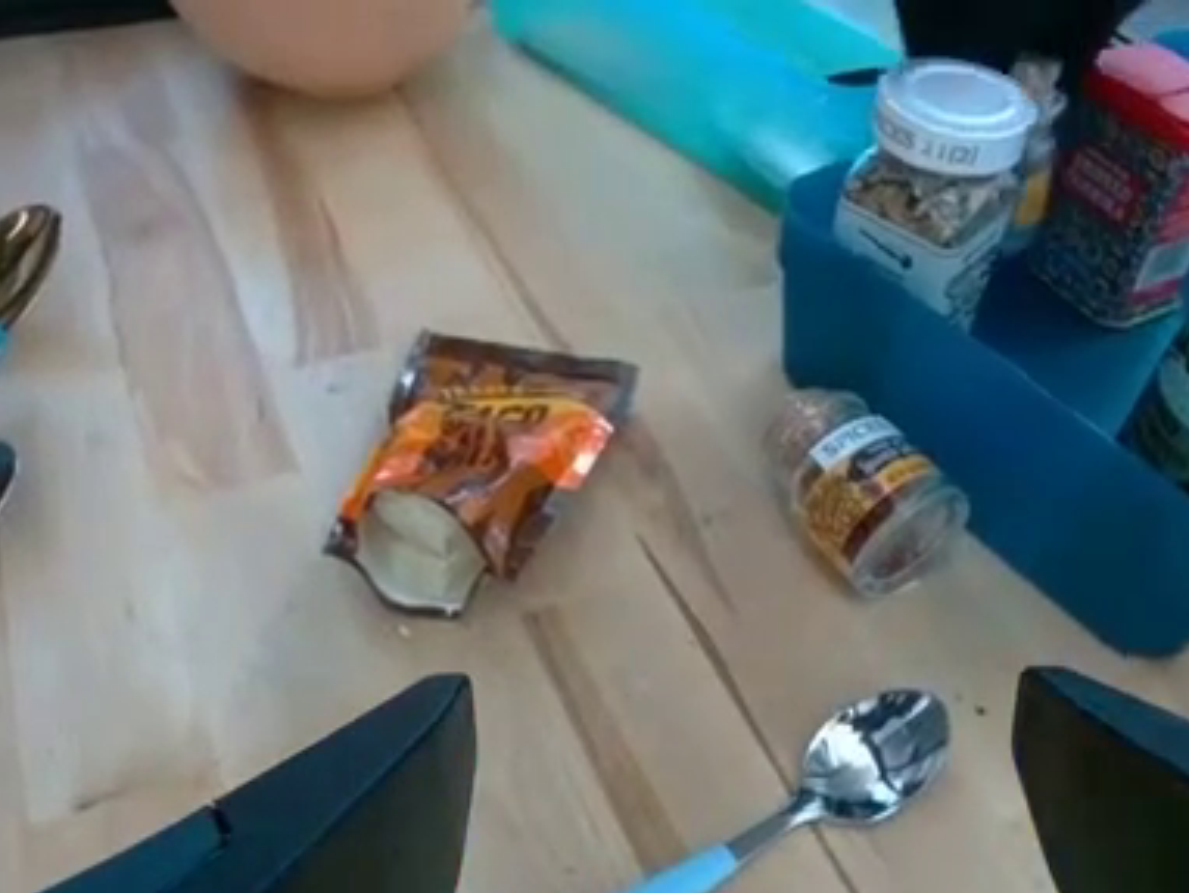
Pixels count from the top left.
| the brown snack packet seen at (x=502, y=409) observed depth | 32.8 cm |
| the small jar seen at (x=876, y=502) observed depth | 28.2 cm |
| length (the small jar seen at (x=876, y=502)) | 6.5 cm |
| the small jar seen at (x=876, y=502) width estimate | 3.9 cm |
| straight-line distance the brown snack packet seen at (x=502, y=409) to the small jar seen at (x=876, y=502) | 12.5 cm |
